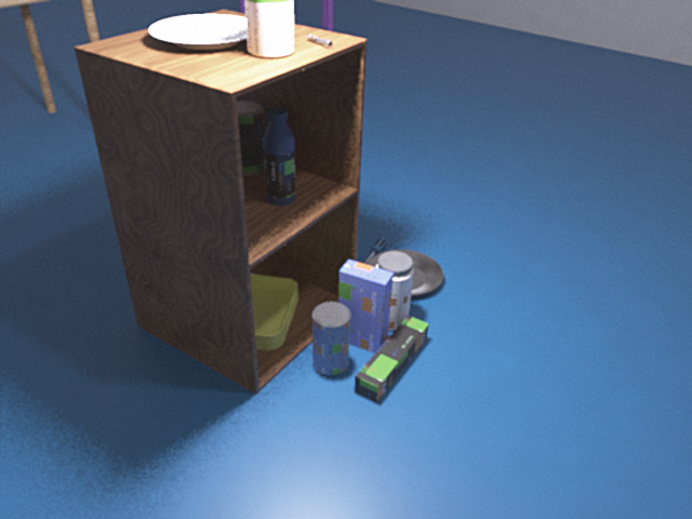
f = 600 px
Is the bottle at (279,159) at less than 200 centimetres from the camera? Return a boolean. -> True
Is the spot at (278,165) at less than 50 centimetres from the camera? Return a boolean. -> False
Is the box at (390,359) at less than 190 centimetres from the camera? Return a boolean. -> True
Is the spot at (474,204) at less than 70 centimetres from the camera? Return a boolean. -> False
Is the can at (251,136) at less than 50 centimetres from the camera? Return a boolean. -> False
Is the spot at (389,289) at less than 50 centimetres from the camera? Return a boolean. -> False
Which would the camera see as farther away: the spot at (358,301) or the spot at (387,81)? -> The spot at (387,81)
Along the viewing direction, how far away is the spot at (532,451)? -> 95.3 centimetres
